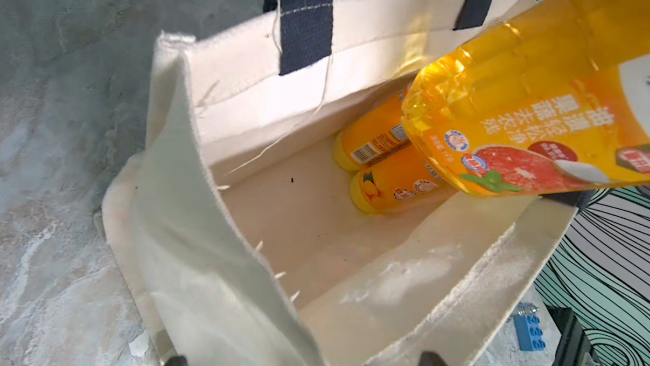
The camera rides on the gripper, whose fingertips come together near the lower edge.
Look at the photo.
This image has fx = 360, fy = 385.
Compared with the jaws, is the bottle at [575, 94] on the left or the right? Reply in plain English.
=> My answer: right.
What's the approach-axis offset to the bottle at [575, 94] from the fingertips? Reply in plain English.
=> Roughly 10.0 cm.
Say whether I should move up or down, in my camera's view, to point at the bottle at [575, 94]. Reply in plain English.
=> Up, toward the bottle at [575, 94].
